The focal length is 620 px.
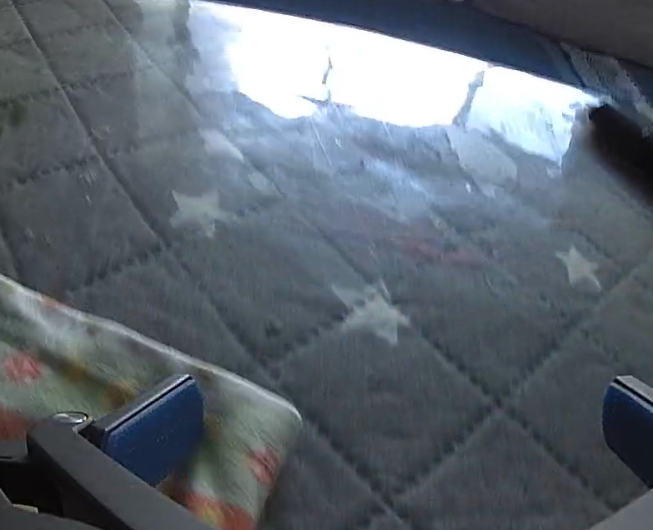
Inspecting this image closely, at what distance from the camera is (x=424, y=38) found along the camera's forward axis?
1185mm

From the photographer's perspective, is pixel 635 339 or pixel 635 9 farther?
pixel 635 9

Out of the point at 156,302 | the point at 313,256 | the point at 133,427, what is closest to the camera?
the point at 133,427

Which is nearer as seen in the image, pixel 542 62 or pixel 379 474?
pixel 379 474

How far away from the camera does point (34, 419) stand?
0.149 metres

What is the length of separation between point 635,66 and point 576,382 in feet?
4.805

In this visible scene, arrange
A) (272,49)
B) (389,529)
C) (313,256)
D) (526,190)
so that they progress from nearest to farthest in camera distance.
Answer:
(389,529)
(313,256)
(526,190)
(272,49)

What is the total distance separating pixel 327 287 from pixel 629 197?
18.4 centimetres

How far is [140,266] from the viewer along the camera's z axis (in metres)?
0.200

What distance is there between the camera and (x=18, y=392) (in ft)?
0.505

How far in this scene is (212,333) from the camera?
188mm

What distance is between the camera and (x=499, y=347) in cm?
20.7

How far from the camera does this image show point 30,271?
18.8 centimetres

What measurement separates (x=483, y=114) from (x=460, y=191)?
0.253 feet

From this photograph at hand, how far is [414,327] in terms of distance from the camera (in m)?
0.206

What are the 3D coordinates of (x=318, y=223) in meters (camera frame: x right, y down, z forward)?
(-0.003, -0.015, 0.232)

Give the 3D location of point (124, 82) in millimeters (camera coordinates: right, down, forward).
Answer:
(-97, -84, 273)

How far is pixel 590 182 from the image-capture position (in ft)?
0.972

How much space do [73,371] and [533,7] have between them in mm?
1470

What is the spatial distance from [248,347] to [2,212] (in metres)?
0.104

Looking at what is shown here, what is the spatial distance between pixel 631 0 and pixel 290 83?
1.413m

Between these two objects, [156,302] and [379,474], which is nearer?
[379,474]

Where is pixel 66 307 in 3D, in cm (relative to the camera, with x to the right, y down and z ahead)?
(-8.0, 1.3, 17.9)
